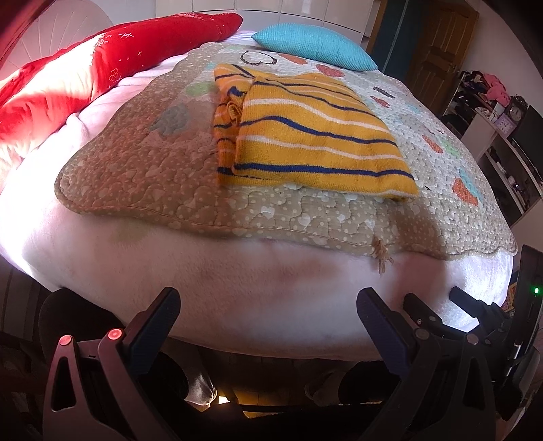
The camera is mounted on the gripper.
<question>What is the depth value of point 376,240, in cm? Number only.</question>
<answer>16.8</answer>
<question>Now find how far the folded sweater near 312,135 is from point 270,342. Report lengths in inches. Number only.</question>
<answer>6.7</answer>
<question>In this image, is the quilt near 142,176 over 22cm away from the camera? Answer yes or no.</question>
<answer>No.</answer>
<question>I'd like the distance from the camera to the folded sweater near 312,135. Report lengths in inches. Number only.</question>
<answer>6.5</answer>
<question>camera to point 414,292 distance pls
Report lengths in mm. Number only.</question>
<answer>161</answer>
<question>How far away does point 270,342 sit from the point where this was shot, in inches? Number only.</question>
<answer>5.5</answer>
